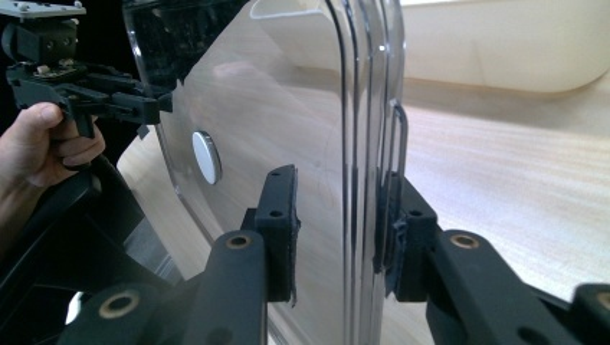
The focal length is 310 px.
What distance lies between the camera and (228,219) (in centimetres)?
27.7

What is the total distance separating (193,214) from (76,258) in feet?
0.828

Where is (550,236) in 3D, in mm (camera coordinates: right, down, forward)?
(121, 32, 153)

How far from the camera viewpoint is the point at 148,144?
1.632 ft

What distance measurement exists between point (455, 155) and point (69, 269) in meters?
0.510

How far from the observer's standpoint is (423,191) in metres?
0.202

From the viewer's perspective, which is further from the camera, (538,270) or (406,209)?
(538,270)

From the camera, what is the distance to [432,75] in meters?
0.233

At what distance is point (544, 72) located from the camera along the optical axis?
0.566ft

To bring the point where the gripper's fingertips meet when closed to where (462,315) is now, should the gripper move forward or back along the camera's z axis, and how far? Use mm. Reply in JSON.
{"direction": "back", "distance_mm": 56}

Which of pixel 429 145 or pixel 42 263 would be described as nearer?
pixel 429 145

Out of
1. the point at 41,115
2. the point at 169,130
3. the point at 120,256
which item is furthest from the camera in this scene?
the point at 120,256

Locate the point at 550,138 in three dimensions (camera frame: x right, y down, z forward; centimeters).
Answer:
(13.9, -1.9, 17.6)

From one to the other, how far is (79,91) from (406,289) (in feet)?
1.047

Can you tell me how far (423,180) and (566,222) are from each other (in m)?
0.076

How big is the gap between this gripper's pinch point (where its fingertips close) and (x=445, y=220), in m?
0.107

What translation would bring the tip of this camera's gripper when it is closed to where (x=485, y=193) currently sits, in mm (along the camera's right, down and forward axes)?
(96, 6, 68)

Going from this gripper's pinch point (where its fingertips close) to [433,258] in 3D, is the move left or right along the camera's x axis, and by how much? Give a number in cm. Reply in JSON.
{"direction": "right", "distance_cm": 2.1}

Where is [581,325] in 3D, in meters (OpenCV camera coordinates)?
(0.049, 0.027, 0.055)

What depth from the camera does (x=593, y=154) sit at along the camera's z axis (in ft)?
0.528

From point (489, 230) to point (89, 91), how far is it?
0.334 metres

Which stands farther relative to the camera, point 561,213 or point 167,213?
point 167,213

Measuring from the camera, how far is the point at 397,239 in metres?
0.078

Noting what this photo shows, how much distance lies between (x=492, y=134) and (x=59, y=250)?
20.25 inches

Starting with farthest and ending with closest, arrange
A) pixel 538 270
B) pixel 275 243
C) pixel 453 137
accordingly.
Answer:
pixel 453 137 → pixel 538 270 → pixel 275 243

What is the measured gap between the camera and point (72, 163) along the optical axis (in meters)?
0.339

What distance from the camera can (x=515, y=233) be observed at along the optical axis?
16.2 centimetres
